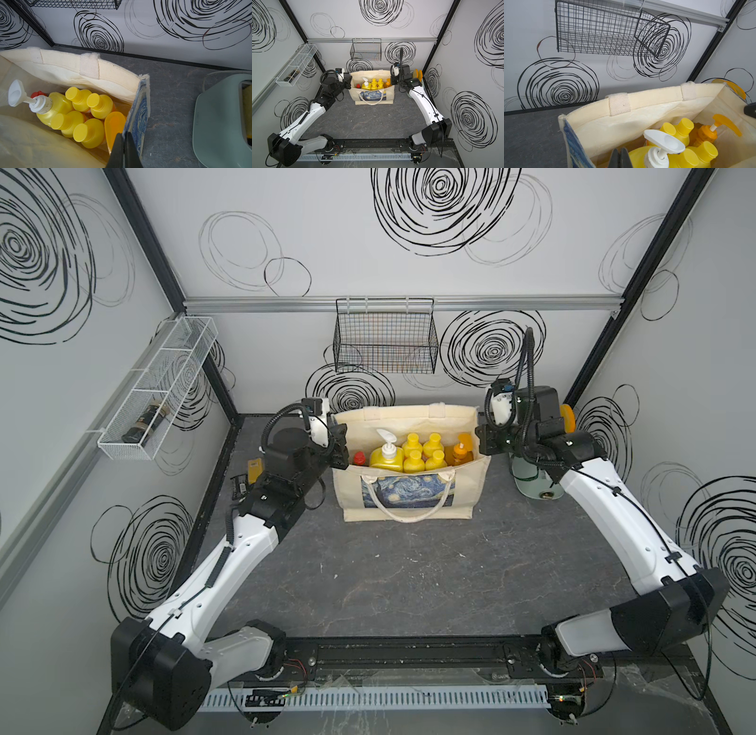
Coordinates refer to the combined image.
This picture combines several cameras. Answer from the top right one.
<question>Give the lateral move that would center the gripper on the amber pump bottle at (706, 135). Give it in inches.</question>
<answer>Right 7.9 in</answer>
<question>Can you tell me the distance from the gripper's fingers to the white pump at (657, 160) (inches)?</question>
<answer>Approx. 4.8 in</answer>
<question>How far should the end effector advance along its axis to be level with the amber pump bottle at (706, 135) (inches)?</question>
<answer>Approx. 5.6 in</answer>
